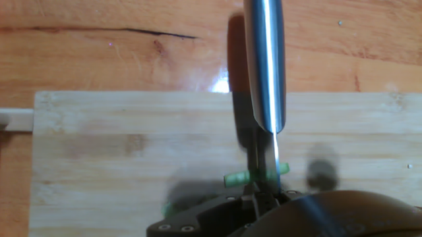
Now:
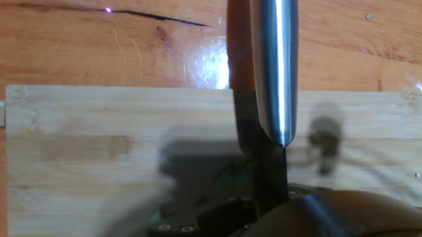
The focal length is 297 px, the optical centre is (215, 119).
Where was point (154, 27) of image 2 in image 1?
[151, 41]
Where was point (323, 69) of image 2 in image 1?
[304, 70]
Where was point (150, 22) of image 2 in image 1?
[148, 37]
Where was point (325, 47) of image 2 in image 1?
[304, 51]
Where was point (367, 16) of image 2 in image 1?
[339, 23]
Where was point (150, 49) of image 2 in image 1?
[148, 60]
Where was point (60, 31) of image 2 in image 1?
[68, 49]
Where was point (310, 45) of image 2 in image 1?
[290, 49]
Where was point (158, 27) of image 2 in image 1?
[155, 41]
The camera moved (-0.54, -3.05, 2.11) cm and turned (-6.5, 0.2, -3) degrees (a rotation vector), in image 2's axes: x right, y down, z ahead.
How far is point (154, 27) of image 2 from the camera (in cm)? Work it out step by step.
Match in image 1: (151, 41)
Lens distortion: small
Without the rotation = (151, 41) rotated by (6.5, -0.2, 3) degrees = (153, 0)
Disparity in y = 0 - 27 = -27 px
Pixels from centre = 0 - 119 = -119 px
Depth = (focal length * move down - pixels from centre * move ahead) / disparity = (297 * (-3.05) - (-119) * 2.11) / (-27) = (-905.85 - (-251.09)) / (-27) = -654.76 / (-27) = 24.3 cm
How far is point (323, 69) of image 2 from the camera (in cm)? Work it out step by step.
Match in image 1: (304, 70)
Lens distortion: small
Without the rotation = (304, 70) rotated by (6.5, -0.2, 3) degrees = (308, 40)
Disparity in y = 40 - 69 = -29 px
Pixels from centre = 40 - 119 = -79 px
Depth = (focal length * move down - pixels from centre * move ahead) / disparity = (297 * (-3.05) - (-79) * 2.11) / (-29) = (-905.85 - (-166.69)) / (-29) = -739.16 / (-29) = 25.5 cm
